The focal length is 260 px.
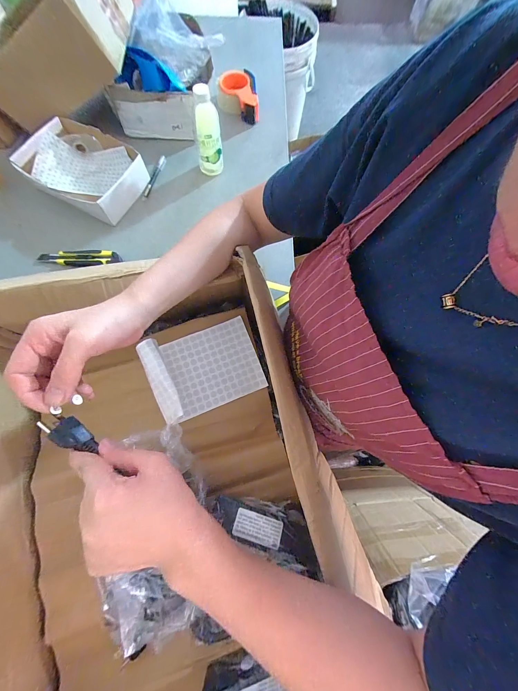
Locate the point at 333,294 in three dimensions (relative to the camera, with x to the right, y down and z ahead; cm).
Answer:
(6.8, -4.7, 23.9)

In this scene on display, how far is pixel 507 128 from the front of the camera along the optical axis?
0.15 metres

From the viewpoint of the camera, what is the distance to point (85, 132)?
610 mm

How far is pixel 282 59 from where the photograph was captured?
2.989ft

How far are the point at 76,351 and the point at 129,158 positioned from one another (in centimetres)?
62.8

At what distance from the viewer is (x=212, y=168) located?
0.64 metres

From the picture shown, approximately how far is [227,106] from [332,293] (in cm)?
75.7

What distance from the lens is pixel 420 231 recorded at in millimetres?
190

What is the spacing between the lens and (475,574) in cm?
20.0

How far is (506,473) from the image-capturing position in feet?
0.53

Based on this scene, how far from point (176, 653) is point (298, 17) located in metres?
1.85

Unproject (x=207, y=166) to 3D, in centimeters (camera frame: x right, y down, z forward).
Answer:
(-12.4, -43.3, 62.9)

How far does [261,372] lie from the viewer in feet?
1.40

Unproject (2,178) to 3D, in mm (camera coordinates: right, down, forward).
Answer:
(-637, -414, 647)

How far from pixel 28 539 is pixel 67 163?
2.552ft

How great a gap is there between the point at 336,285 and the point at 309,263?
53mm

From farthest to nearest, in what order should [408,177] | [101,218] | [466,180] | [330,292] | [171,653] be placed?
[101,218] > [171,653] > [330,292] > [408,177] > [466,180]

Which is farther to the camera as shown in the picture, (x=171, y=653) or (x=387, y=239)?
(x=171, y=653)

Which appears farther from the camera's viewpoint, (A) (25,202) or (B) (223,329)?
(A) (25,202)

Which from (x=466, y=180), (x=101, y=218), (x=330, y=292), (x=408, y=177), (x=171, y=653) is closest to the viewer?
(x=466, y=180)

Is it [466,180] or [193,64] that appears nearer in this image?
[466,180]

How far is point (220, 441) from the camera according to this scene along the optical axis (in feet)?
1.32

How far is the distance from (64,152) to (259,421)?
793 millimetres
